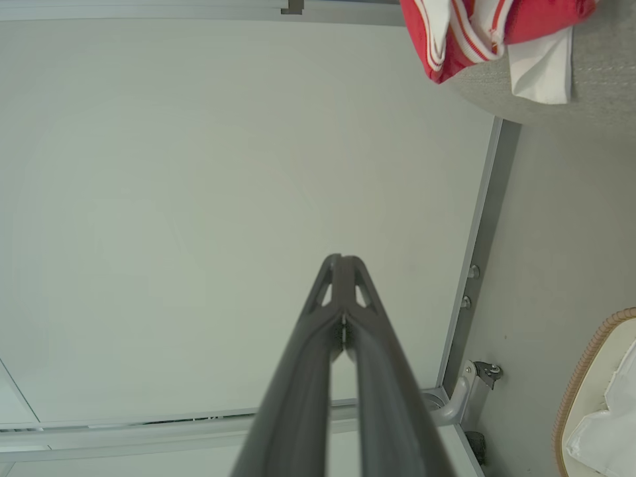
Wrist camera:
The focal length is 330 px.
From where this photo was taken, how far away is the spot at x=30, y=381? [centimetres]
84.2
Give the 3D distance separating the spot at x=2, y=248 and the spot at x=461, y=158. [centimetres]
97.7
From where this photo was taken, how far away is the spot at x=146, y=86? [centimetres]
57.6
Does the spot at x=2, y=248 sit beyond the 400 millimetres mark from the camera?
yes
